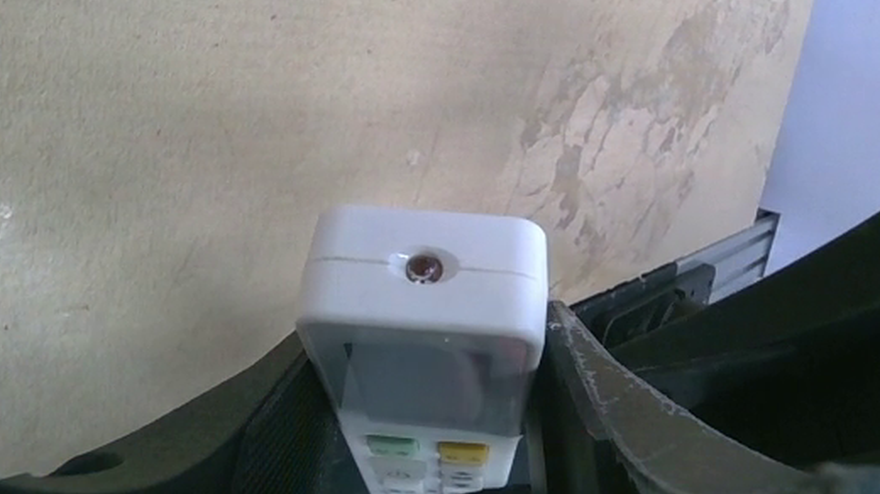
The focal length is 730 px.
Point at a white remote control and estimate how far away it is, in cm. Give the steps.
Location: (425, 279)
Edge pixels: (311, 356), (532, 374)
Size in the image = √((532 - 311)² + (374 - 356)²) = 222 px
Real size ≈ 3.3 cm
Distance = focal length × real size / size in the image = 730 × 3.3 / 222 = 10.9 cm
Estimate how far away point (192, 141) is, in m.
0.196
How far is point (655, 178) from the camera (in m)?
0.474
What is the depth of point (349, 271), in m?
0.101
